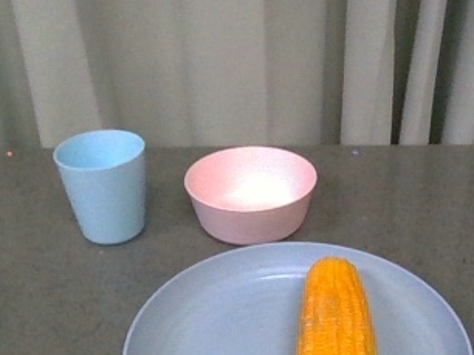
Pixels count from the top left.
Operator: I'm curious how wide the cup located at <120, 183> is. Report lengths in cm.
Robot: Around 6.6 centimetres, I'd say.
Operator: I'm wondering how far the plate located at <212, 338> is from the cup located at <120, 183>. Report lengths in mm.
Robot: Approximately 163 millimetres.
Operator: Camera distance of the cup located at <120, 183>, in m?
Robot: 0.512 metres, roughly.
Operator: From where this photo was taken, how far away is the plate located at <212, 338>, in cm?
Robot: Estimated at 43.6 centimetres.
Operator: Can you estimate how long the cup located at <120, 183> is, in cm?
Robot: 10.1 centimetres, roughly.
